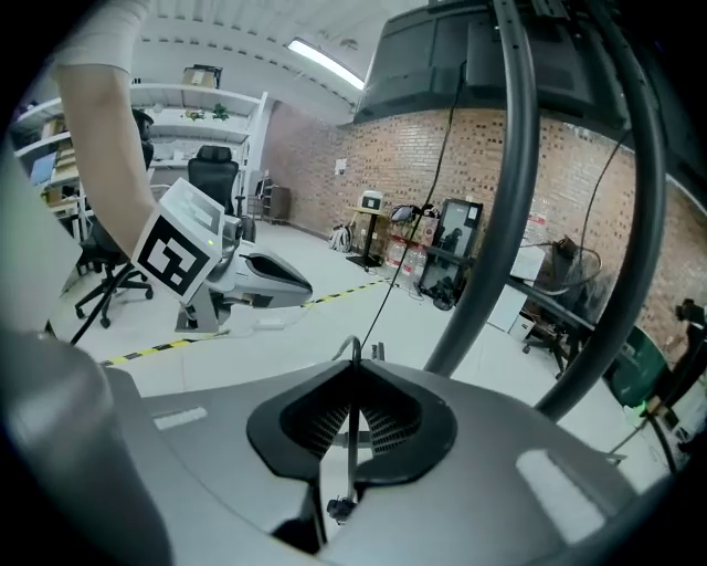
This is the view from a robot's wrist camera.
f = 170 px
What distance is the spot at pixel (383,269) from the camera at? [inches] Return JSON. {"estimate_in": 83.3}
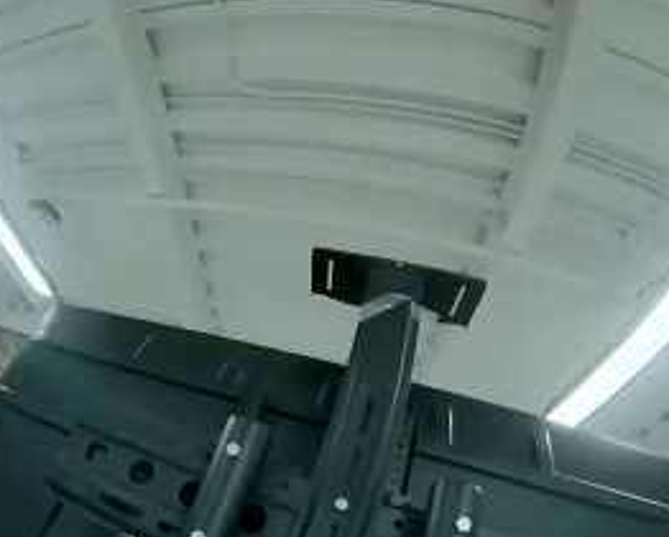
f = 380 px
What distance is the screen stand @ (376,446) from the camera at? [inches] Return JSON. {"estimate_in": 15.7}
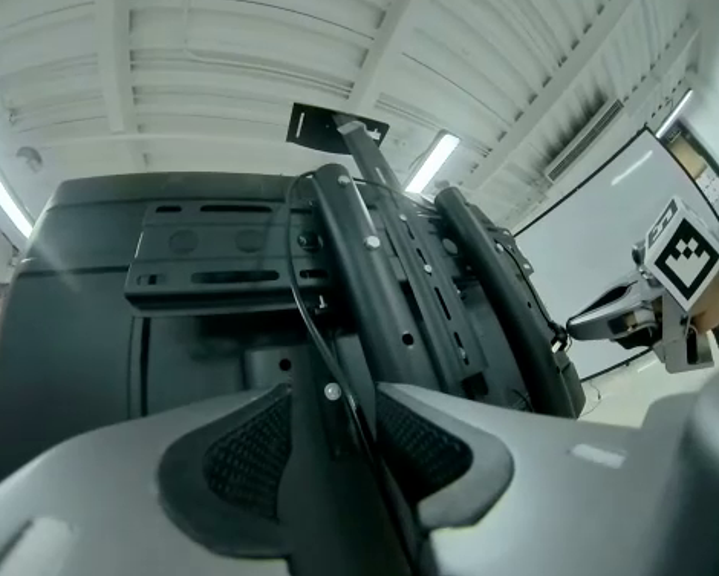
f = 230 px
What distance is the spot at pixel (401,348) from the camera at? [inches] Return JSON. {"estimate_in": 6.7}
